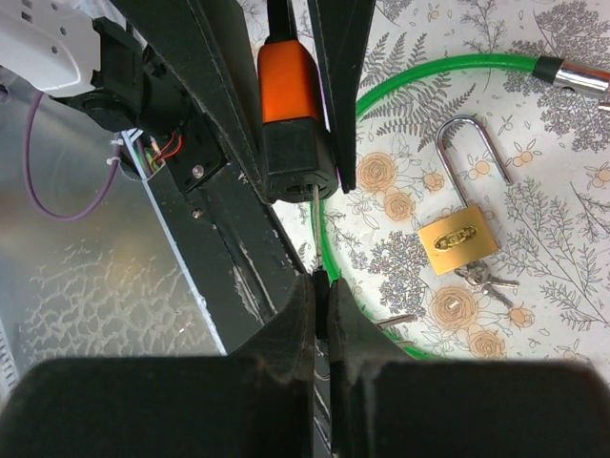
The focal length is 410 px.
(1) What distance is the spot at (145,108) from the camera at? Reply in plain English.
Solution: In this image, the depth of the spot at (145,108) is roughly 0.444 meters.
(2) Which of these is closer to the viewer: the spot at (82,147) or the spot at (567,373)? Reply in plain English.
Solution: Looking at the spot at (82,147) and the spot at (567,373), what sits nearer the lens is the spot at (567,373).
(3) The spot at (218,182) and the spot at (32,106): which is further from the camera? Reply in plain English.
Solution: From the camera's viewpoint, the farther of the spot at (218,182) and the spot at (32,106) is the spot at (32,106).
